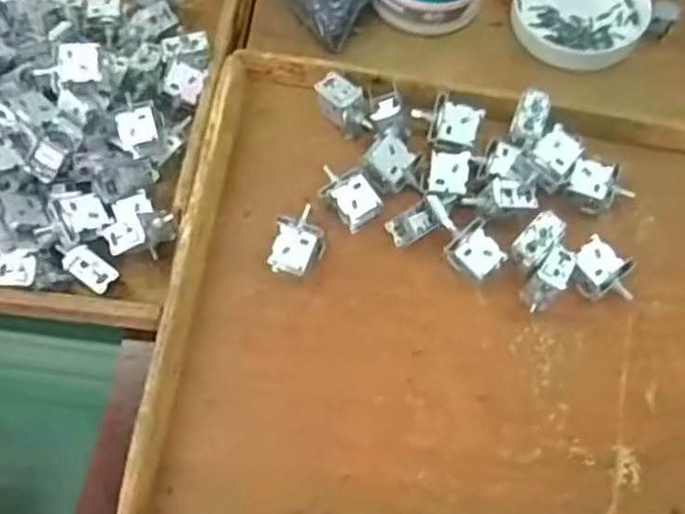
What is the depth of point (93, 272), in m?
0.512
